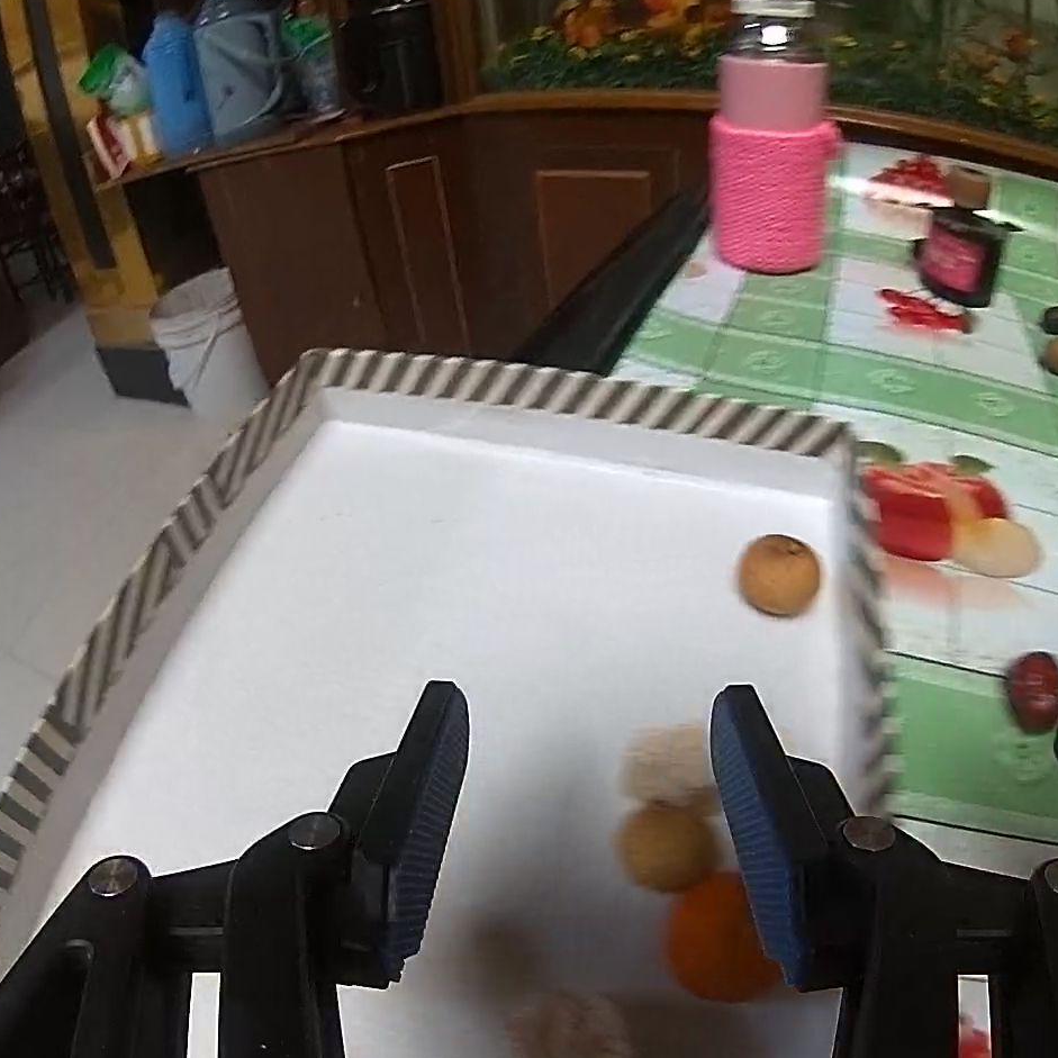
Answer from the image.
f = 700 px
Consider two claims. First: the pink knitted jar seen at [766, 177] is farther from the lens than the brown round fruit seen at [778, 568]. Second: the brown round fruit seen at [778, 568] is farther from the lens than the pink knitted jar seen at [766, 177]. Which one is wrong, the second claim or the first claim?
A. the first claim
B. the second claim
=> B.
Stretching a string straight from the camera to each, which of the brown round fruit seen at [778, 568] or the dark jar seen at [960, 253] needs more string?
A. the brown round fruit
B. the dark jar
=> B.
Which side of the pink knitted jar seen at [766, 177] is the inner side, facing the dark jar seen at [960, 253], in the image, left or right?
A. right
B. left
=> A.
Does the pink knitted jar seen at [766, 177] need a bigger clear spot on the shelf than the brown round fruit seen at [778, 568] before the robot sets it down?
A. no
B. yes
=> B.
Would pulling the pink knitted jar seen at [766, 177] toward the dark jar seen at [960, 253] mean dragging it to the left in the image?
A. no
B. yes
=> A.
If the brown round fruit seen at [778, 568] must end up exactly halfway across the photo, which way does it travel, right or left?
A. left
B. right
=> A.
